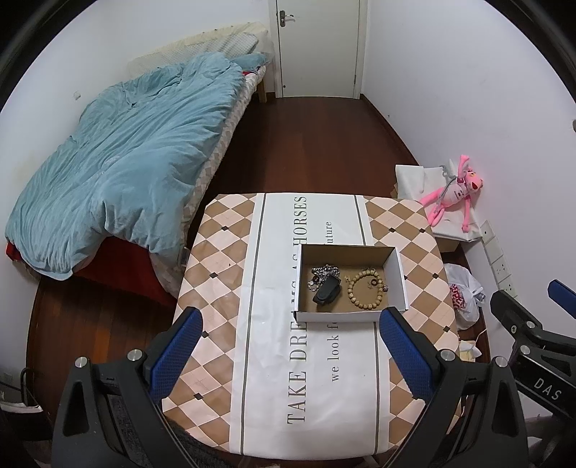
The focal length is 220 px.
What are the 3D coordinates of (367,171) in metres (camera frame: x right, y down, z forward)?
(0.491, -0.464, 1.286)

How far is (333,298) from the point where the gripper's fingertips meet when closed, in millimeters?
276

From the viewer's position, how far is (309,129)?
159.3 centimetres

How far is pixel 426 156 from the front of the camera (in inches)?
42.55

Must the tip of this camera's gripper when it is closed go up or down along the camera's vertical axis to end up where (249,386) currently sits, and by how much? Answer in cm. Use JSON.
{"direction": "down", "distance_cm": 20.2}

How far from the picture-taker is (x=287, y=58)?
163.8cm

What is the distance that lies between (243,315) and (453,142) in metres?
1.177

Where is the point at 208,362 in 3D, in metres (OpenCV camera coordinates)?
(-0.143, 0.208, 0.332)

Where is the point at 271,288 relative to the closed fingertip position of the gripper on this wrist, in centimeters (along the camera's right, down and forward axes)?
(-3.4, 4.8, 28.0)

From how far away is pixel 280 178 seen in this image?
1.259 meters

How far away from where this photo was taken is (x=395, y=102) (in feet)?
4.286

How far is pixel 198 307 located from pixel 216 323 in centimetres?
5.2

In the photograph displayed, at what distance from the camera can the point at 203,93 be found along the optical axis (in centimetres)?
74.4

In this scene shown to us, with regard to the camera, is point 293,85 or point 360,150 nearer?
point 360,150

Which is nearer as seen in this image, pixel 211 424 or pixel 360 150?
pixel 211 424

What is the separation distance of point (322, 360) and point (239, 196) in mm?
427

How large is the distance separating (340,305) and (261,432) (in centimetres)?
27.0

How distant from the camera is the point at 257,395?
30.2 cm

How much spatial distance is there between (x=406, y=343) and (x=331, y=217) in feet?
1.432

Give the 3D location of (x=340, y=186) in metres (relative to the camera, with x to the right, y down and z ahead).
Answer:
(0.289, -0.334, 1.210)

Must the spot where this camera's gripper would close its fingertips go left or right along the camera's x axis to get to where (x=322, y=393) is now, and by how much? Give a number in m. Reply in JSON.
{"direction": "right", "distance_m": 0.054}

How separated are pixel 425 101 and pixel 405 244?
3.677 ft

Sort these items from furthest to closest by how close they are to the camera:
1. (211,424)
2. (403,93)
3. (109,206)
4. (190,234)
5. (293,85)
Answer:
1. (293,85)
2. (403,93)
3. (190,234)
4. (109,206)
5. (211,424)

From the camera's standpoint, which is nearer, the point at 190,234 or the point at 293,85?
the point at 190,234

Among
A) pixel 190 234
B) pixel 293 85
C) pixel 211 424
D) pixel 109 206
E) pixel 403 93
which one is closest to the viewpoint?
pixel 211 424

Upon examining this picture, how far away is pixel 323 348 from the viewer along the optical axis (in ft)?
1.134

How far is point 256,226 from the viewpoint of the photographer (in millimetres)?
493
